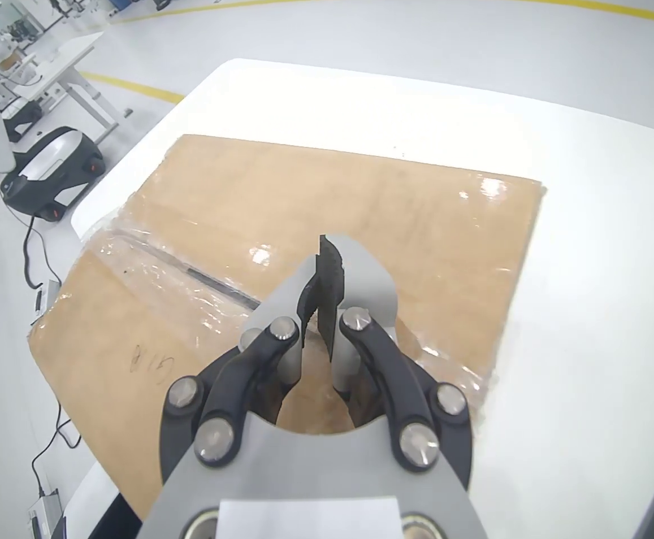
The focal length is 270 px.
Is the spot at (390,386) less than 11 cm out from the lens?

Yep

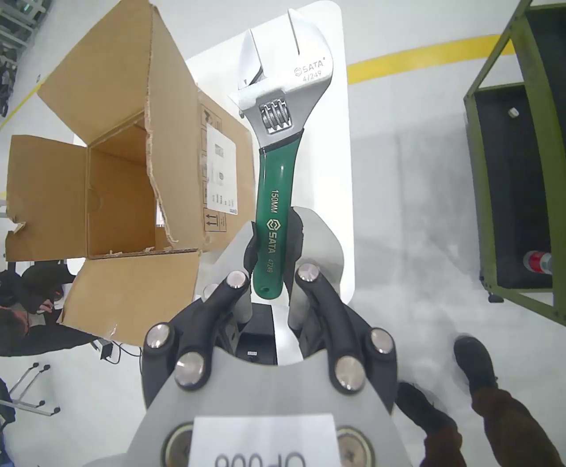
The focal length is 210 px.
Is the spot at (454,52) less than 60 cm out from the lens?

Nope

